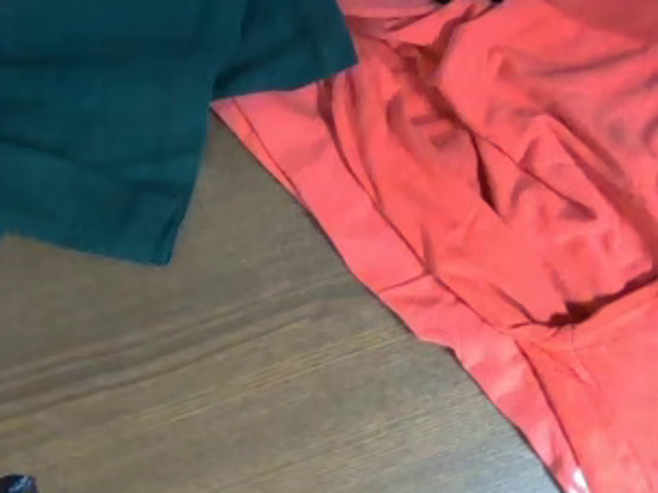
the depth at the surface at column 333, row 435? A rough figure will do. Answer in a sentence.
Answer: The estimated depth of the surface at column 333, row 435 from the camera is 0.40 metres.
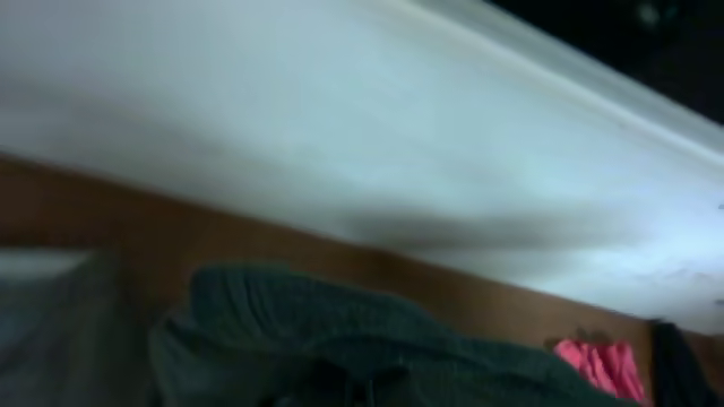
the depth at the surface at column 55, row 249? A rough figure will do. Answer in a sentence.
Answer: The estimated depth of the surface at column 55, row 249 from the camera is 0.43 metres.
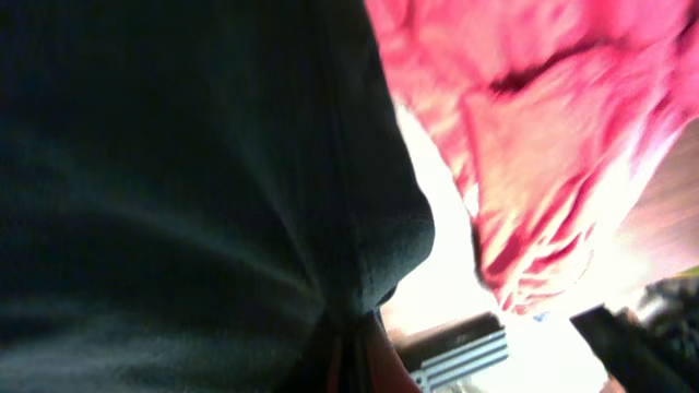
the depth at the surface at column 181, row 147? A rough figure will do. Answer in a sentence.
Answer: The estimated depth of the surface at column 181, row 147 from the camera is 0.18 metres.
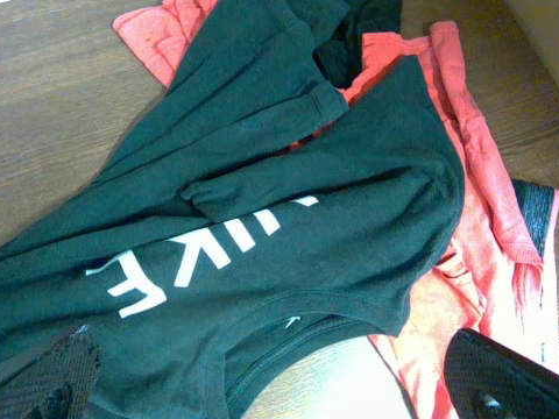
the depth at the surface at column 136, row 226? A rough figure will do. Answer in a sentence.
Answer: The estimated depth of the surface at column 136, row 226 from the camera is 0.37 metres.
